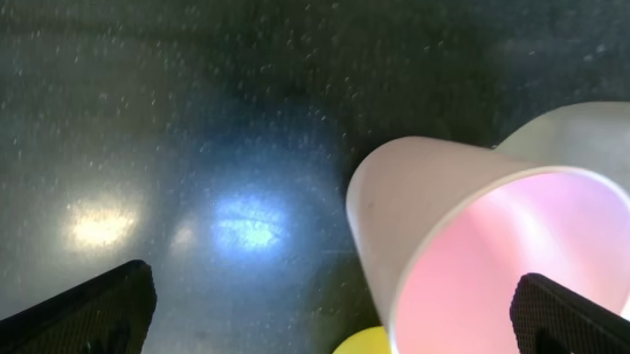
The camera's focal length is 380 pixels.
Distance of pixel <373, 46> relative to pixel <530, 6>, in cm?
7.2 cm
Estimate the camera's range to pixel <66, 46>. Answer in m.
0.129 m
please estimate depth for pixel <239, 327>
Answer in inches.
7.0 in
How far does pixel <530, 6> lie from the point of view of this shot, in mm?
163 mm
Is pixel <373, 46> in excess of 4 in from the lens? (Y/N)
Y
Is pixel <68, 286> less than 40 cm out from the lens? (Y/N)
Y
